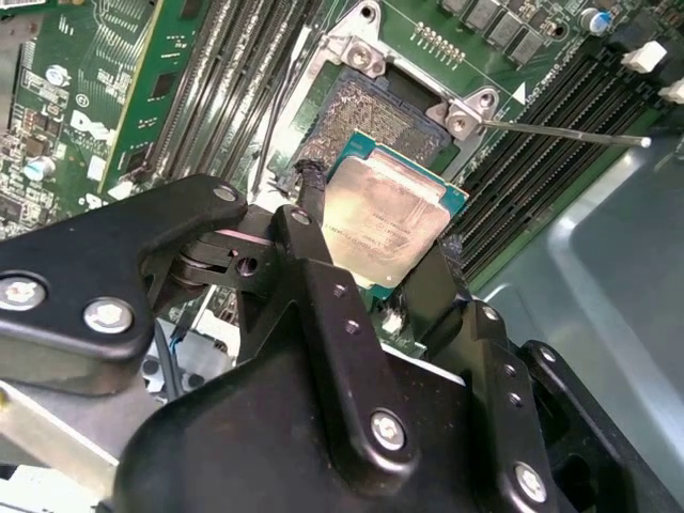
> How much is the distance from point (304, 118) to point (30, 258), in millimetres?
126
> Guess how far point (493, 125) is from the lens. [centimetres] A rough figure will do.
16
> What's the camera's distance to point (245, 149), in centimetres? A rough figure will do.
18
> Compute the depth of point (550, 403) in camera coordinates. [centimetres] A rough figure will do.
10
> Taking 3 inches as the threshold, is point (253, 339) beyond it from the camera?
Yes.
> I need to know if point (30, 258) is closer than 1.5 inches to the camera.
No.
